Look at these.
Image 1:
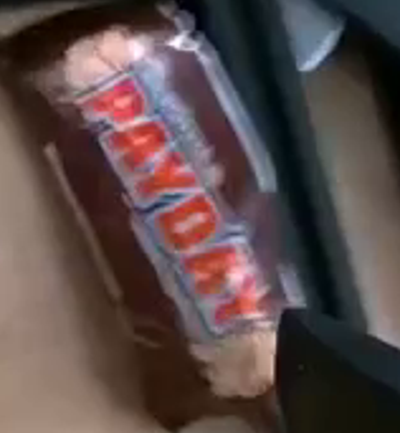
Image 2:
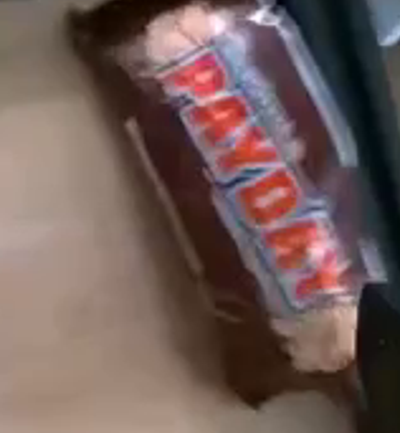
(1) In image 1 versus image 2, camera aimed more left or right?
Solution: Right
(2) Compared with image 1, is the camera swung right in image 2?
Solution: No
